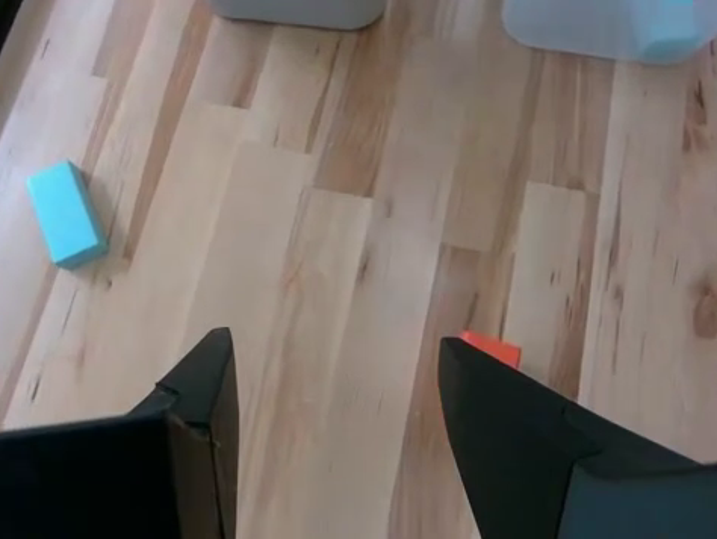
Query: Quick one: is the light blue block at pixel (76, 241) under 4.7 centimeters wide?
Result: yes
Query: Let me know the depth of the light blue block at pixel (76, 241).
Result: 28.2 centimeters
